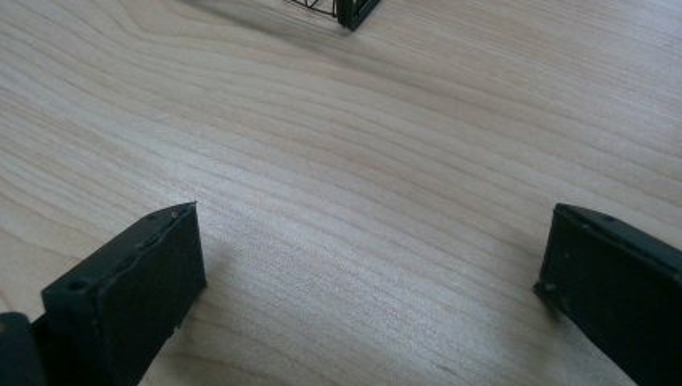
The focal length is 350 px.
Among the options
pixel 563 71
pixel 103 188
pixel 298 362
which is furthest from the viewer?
pixel 563 71

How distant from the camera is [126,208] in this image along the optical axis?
10.5 cm

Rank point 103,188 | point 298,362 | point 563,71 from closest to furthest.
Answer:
point 298,362 < point 103,188 < point 563,71

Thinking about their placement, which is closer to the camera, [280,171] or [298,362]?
[298,362]

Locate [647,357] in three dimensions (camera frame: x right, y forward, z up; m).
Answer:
(0.053, 0.061, -0.029)

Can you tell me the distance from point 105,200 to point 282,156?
0.181 ft

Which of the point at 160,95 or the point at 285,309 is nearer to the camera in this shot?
the point at 285,309

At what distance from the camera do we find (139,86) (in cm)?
12.7

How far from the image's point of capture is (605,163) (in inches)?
4.44

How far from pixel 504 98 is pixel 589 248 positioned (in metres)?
0.072

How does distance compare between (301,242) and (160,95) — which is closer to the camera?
(301,242)

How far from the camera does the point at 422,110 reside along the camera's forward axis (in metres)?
0.122

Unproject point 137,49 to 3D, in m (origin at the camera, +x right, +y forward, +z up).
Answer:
(-0.079, 0.136, 0.056)

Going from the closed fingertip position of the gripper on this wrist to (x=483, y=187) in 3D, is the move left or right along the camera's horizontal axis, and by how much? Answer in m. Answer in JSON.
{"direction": "right", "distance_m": 0.036}

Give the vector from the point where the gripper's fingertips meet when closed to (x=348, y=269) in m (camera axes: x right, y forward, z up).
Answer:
(-0.007, -0.016, -0.015)

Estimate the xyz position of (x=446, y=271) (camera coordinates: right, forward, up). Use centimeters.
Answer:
(2.9, 9.7, -2.2)

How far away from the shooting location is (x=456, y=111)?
4.80 inches

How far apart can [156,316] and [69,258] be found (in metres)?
0.053

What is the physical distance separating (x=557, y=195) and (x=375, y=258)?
0.198ft

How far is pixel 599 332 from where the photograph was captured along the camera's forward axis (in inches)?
2.72

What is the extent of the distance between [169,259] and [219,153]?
5.2 centimetres

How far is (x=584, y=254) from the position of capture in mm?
70

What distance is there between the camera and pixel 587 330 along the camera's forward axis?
7.2 cm

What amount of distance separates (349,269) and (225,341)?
37mm

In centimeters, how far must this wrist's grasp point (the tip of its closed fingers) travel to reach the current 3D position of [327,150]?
2.4

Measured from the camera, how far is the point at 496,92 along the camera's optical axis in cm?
12.6

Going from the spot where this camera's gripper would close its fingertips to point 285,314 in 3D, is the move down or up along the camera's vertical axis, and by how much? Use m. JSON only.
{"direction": "down", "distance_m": 0.025}
